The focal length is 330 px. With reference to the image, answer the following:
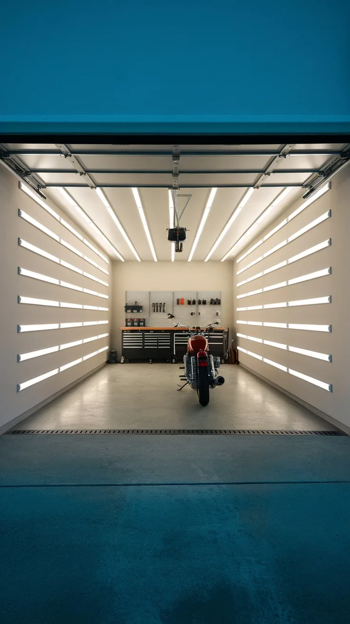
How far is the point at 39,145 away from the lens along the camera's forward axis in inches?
129

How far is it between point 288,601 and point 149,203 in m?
4.80

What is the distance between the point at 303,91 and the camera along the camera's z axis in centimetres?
164

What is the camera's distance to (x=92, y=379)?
267 inches

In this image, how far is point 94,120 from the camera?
162cm

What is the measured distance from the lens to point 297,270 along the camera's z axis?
4.81m

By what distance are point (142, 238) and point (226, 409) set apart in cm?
437

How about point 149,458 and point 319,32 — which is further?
point 149,458

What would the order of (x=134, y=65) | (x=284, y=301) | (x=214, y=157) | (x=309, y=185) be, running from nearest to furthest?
(x=134, y=65) → (x=214, y=157) → (x=309, y=185) → (x=284, y=301)

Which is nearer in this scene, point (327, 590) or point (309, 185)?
point (327, 590)

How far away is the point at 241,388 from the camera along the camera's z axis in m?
5.82

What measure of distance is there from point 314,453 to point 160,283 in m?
7.73

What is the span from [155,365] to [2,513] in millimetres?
7121

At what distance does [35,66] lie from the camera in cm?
164

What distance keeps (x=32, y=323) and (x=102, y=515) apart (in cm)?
282

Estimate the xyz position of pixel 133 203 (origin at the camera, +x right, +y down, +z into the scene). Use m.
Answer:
(-0.64, -1.68, 5.12)

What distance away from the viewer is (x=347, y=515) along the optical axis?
1.93 meters

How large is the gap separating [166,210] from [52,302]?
234 cm

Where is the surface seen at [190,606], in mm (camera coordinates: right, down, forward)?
(64, 1174, 1316)

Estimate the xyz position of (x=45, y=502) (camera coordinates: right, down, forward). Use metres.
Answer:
(-0.81, 1.19, 2.06)

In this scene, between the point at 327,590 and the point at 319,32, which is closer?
the point at 327,590

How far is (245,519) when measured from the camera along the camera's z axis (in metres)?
1.89

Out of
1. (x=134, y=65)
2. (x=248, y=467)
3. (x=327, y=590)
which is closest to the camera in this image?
(x=327, y=590)
